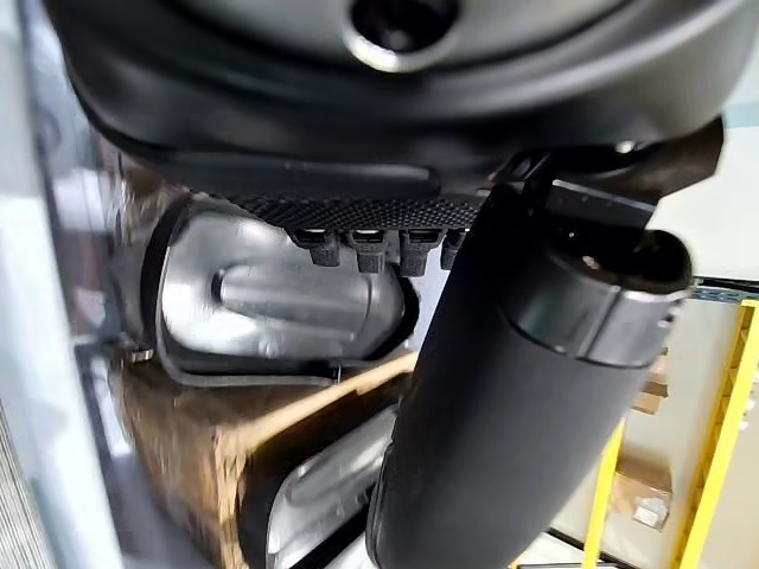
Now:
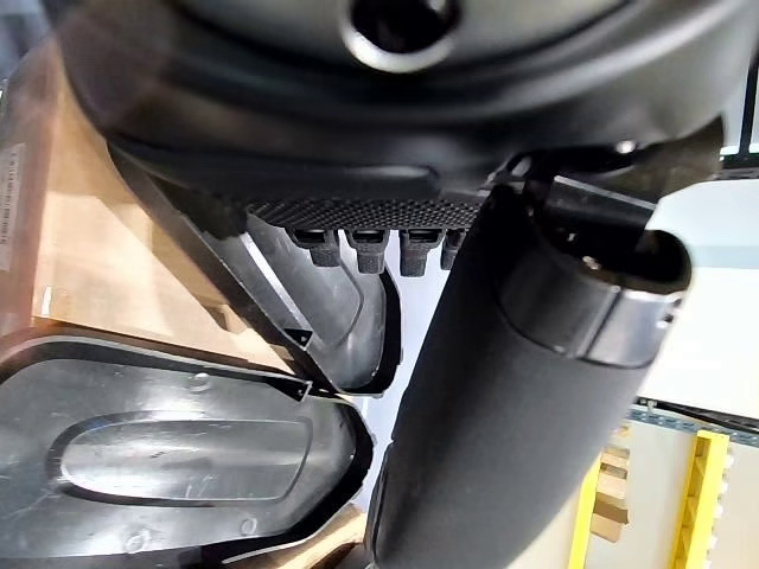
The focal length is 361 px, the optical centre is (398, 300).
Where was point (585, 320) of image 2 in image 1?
on the gripper
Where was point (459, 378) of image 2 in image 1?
on the gripper
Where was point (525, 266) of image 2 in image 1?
on the gripper
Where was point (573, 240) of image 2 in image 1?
on the gripper
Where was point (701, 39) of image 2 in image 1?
on the gripper
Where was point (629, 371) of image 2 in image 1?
on the gripper
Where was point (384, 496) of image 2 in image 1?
on the gripper
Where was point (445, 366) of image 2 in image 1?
on the gripper
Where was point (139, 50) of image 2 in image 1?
on the gripper
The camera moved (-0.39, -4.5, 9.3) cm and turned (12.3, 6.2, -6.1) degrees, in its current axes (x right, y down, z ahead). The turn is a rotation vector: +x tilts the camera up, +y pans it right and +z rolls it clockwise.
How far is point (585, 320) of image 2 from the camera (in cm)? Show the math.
Same point in image 1: it moves with the camera, so can't triangulate
Depth by eye ≈ 5.6 cm
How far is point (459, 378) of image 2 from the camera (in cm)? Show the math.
Same point in image 1: it moves with the camera, so can't triangulate
Depth by eye ≈ 7.0 cm
